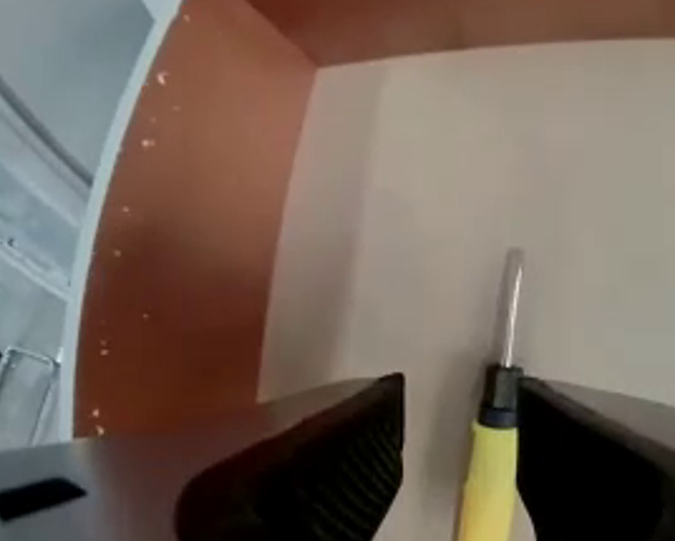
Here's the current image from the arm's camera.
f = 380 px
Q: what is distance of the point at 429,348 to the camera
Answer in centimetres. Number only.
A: 16.7
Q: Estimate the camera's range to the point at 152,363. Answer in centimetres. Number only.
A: 16.2
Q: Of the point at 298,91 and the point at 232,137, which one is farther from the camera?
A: point at 298,91
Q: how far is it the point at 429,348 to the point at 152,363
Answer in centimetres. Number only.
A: 11.7
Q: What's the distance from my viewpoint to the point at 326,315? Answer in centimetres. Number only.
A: 19.5
